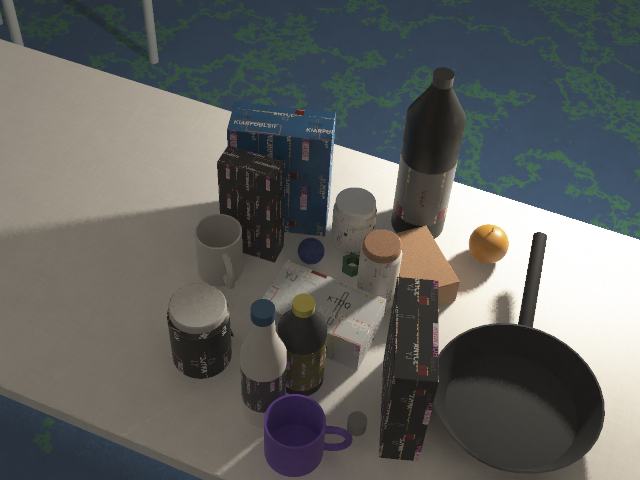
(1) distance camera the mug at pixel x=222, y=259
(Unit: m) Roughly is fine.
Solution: 1.4 meters
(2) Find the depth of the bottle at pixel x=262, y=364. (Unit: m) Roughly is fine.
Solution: 1.1 meters
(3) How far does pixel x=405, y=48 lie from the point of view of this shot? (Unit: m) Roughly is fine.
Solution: 2.9 meters
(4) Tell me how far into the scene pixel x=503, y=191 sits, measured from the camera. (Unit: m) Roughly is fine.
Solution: 2.5 meters
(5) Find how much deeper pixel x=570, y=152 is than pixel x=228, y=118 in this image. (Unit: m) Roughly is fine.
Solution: 0.9 meters
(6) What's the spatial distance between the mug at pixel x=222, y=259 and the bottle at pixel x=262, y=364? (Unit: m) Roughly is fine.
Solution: 0.3 meters
